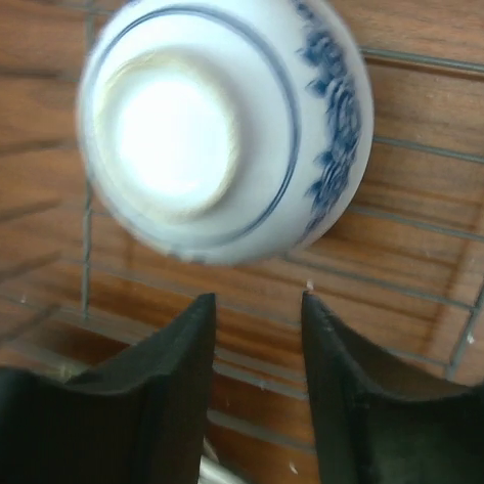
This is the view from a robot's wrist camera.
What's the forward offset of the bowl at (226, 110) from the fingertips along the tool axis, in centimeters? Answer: Roughly 2.3cm.
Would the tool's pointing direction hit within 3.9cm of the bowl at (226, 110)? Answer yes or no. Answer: No.
